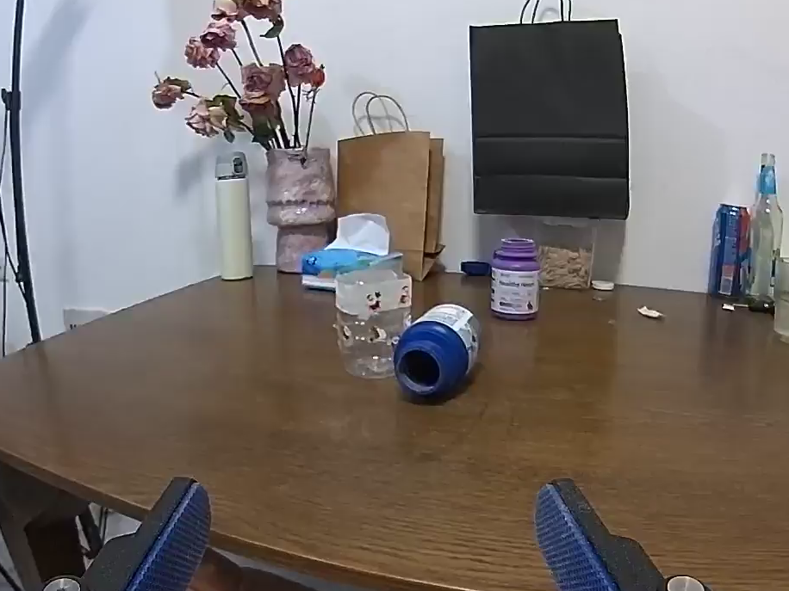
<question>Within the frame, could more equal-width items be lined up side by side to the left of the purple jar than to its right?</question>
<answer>yes</answer>
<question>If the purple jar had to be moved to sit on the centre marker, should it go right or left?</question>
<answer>left</answer>
